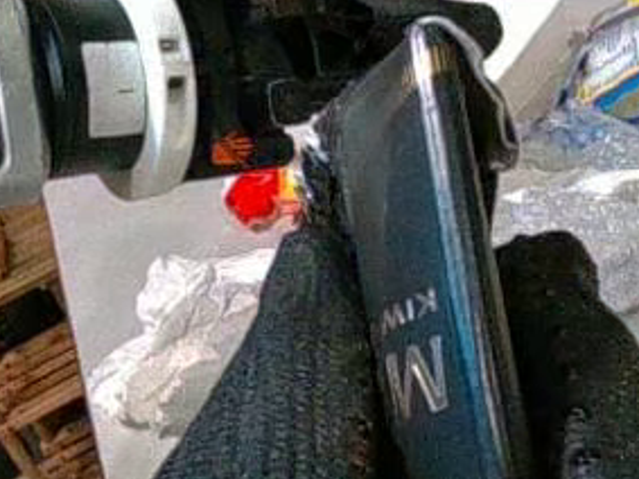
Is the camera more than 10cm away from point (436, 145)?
no
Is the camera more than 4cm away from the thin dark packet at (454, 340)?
yes
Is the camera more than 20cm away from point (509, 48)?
yes
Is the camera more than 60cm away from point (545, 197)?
no
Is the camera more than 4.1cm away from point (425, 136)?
yes
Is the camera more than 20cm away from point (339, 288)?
no
